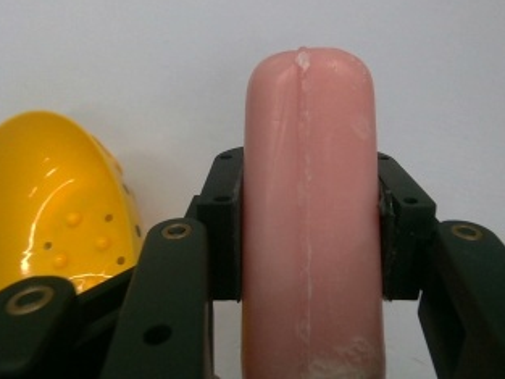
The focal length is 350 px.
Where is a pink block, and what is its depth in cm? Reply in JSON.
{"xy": [313, 334], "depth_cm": 7.4}
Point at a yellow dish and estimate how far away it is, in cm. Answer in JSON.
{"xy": [44, 221], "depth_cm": 17.4}
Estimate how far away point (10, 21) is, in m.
0.251
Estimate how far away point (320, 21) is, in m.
0.256
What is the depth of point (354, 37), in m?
0.251
